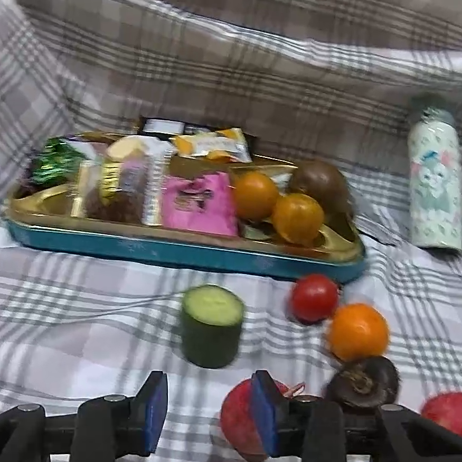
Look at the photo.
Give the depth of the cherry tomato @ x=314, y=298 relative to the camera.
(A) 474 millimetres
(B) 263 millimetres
B
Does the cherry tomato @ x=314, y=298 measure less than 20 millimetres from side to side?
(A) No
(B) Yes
A
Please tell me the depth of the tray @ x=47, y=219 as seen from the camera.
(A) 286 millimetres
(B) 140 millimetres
A
